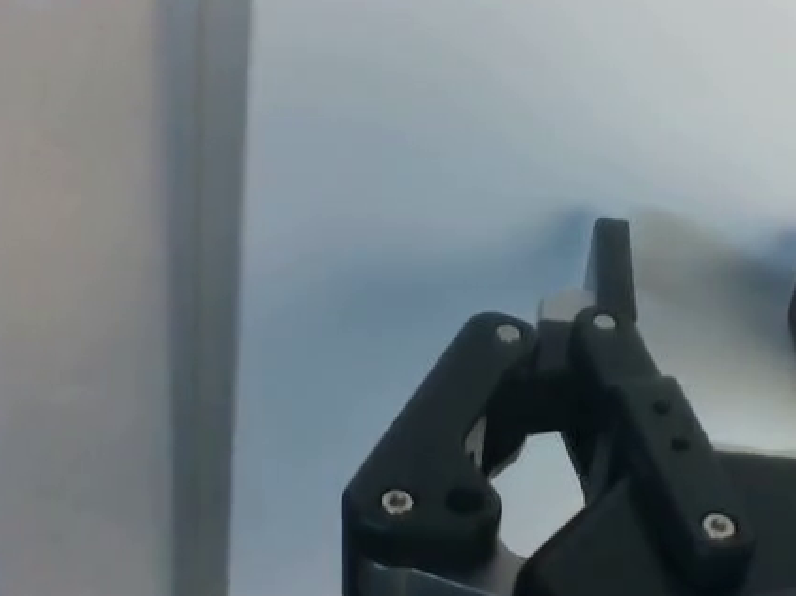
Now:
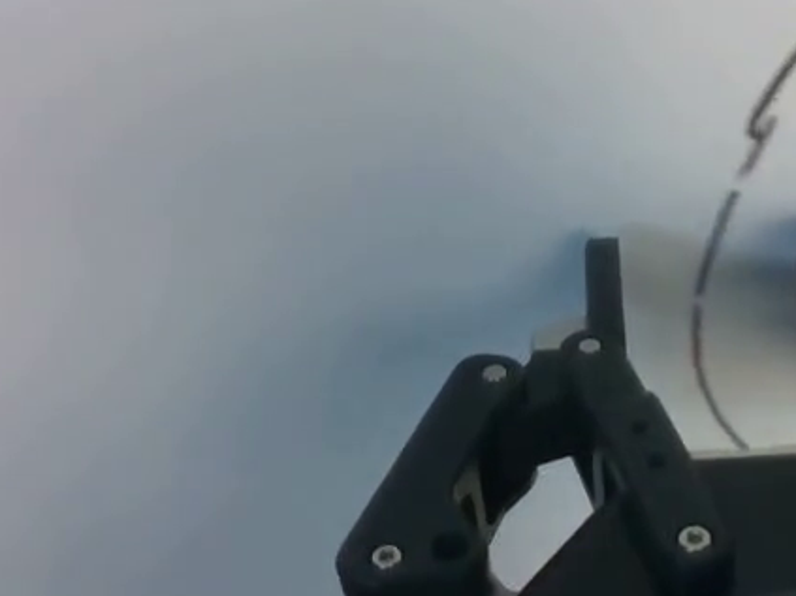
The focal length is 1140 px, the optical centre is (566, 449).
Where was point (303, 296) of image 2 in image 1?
[693, 342]
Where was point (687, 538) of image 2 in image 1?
moved
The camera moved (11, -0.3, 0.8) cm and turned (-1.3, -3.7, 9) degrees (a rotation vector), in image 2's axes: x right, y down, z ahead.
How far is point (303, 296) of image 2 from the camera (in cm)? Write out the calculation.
In image 1: (693, 342)
Lens distortion: small
Corrected for the turn = (693, 342) rotated by (1.3, 3.7, -9) degrees = (748, 290)
Parallax in x = 748 - 303 = 445 px
Pixels from centre = 748 - 566 = 182 px
Depth = (focal length * move right - pixels from centre * move ahead) / parallax = (1140 * 11 - 182 * 0.8) / 445 = (12540 - 145.6) / 445 = 12394.4 / 445 = 27.9 cm
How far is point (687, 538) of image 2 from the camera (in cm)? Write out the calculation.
In image 1: it moved, so can't triangulate
Depth by eye ~ 14.1 cm
